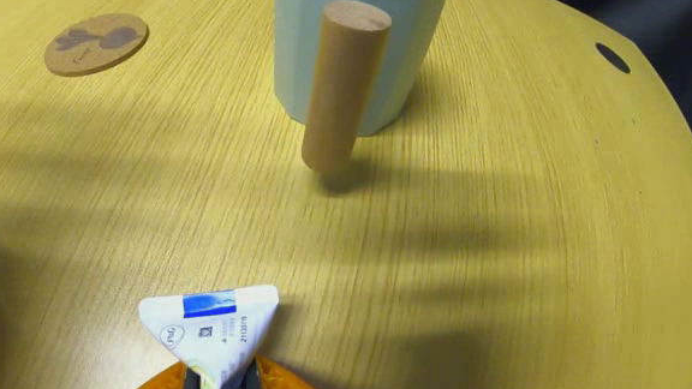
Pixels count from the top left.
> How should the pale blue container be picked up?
Grip it by the handle that sticks out of its side and keep it upright in case there is something inside.
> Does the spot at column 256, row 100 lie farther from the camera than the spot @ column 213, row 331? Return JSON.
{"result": true}
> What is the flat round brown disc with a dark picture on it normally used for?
Resting a drink on
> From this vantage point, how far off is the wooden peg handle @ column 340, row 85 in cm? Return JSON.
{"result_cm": 12.7}
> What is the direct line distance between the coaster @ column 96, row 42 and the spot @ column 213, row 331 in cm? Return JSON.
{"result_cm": 24.4}
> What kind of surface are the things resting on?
They are on a light, yellowish tabletop with a wood grain.
